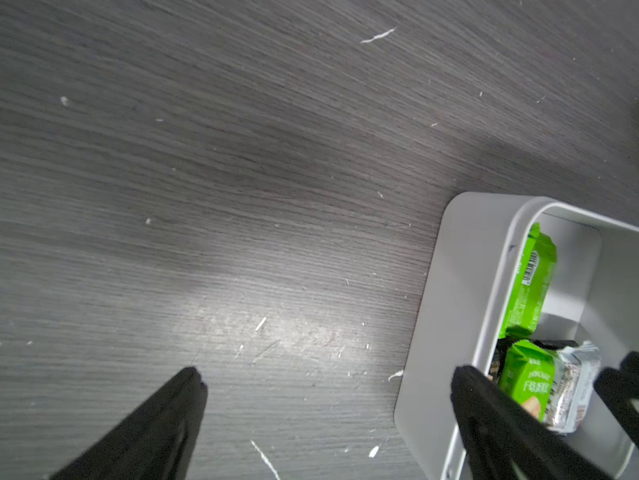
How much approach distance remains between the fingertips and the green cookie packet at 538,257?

4.2 in

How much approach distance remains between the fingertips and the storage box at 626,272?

4.8 in

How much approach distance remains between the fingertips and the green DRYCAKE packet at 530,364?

2.8 in

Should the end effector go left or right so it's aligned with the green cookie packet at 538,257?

Right

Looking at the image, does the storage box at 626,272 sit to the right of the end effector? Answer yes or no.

Yes

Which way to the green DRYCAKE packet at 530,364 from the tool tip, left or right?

Right

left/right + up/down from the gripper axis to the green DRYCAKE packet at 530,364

6.0 in to the right / 3.1 in down

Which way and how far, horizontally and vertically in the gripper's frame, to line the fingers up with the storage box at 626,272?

10.1 in to the right / 1.5 in down

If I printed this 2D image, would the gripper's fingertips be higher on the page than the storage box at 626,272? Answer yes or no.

No

